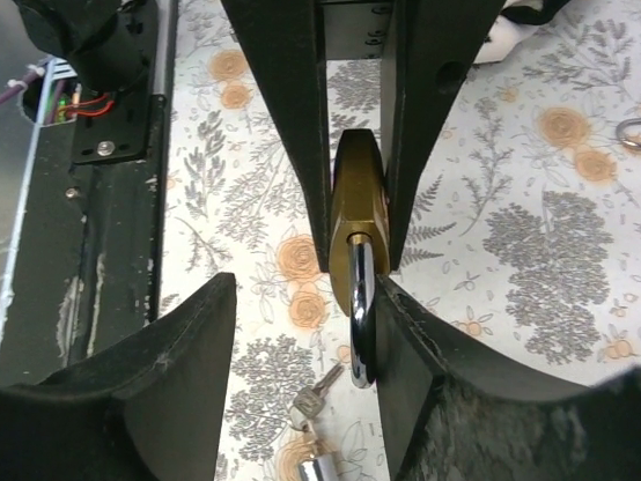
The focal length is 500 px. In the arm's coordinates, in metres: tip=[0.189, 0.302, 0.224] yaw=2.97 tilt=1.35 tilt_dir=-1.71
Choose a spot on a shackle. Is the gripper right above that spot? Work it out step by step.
Shackle: pixel (363, 324)
Going straight down, the gripper lands at: (348, 393)
Gap right in the image: about 0.018 m
Gap up in the image: about -0.016 m (as if seen from straight overhead; perspective puts the point's pixel above the landing spot)
Image right, in the arm's axes = (cos(yaw), sin(yaw)) = (cos(2.97), sin(2.97)) = (-0.985, 0.171)
Image up, in the arm's axes = (-sin(yaw), cos(yaw)) = (-0.171, -0.985)
Move = gap right * image right + gap up * image up = 0.018 * (-0.985, 0.171) + (-0.016) * (-0.171, -0.985) = (-0.015, 0.019) m
Goal = tip + move = (0.189, 0.302) + (-0.015, 0.019) = (0.174, 0.321) m
Length of the move = sqrt((-0.015)^2 + 0.019^2) = 0.024 m
Lined up (within 0.02 m)? 0.024 >= 0.02, so no
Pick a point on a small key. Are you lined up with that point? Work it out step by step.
Small key: pixel (315, 398)
Going straight down, the gripper lands at: (348, 393)
Gap right in the image: about -0.023 m
Gap up in the image: about -0.003 m
Image right, in the arm's axes = (cos(yaw), sin(yaw)) = (cos(2.97), sin(2.97)) = (-0.985, 0.171)
Image up, in the arm's axes = (-sin(yaw), cos(yaw)) = (-0.171, -0.985)
Move = gap right * image right + gap up * image up = -0.023 * (-0.985, 0.171) + (-0.003) * (-0.171, -0.985) = (0.023, -0.001) m
Goal = tip + move = (0.189, 0.302) + (0.023, -0.001) = (0.212, 0.301) m
Length of the move = sqrt(0.023^2 + (-0.001)^2) = 0.023 m
Lined up (within 0.02 m)? 0.023 >= 0.02, so no
